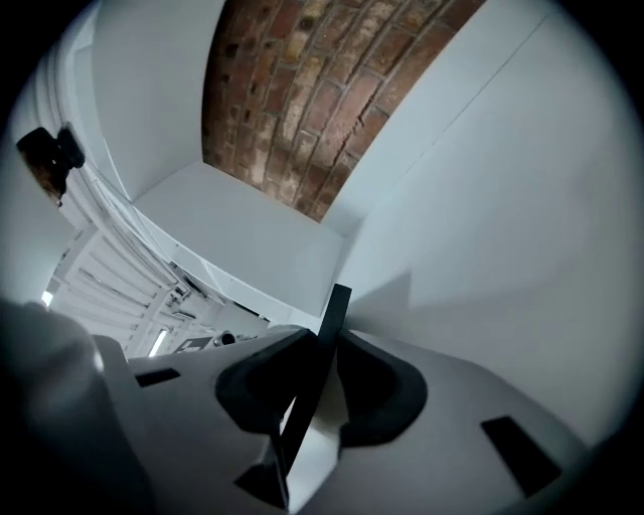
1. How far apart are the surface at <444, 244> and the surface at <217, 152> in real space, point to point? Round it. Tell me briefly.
Estimated: 25 inches.
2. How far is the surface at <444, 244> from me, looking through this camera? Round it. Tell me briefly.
About 4 inches from the camera.
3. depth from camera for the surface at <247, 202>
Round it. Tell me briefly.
It's about 13 inches away.
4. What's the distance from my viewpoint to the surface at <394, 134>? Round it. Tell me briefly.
Around 8 inches.
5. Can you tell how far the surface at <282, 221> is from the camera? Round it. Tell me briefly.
14 inches from the camera.
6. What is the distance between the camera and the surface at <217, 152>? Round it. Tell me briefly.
Its depth is about 16 inches.
